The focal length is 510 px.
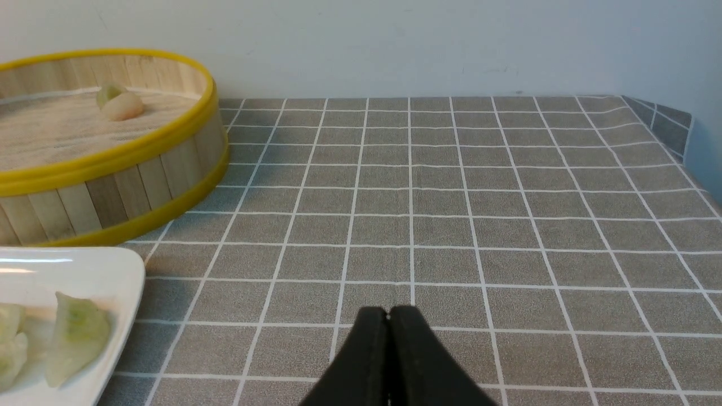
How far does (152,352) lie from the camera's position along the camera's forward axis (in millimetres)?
309

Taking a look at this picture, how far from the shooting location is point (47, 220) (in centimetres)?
36.0

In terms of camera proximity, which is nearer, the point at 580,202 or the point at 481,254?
the point at 481,254

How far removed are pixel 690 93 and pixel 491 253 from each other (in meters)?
0.39

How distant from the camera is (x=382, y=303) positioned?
13.26 inches

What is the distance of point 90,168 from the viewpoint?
354 mm

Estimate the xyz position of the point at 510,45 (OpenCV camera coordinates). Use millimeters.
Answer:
(154, -185, 570)

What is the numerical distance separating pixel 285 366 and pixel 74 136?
32.6 cm

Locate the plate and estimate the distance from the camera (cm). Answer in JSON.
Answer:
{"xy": [112, 271], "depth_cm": 33.8}

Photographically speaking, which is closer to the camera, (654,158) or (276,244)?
(276,244)

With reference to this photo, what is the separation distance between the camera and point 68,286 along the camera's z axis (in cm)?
34.0

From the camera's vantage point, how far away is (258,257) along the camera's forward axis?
1.236ft

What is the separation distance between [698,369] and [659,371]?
0.89 inches

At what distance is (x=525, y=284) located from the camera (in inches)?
13.69

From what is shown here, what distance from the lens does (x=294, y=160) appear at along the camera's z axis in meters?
0.49

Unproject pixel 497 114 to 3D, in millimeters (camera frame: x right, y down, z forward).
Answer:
(138, -107, 561)

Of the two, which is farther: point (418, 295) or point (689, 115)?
point (689, 115)

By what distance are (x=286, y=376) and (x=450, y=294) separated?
11.9 cm
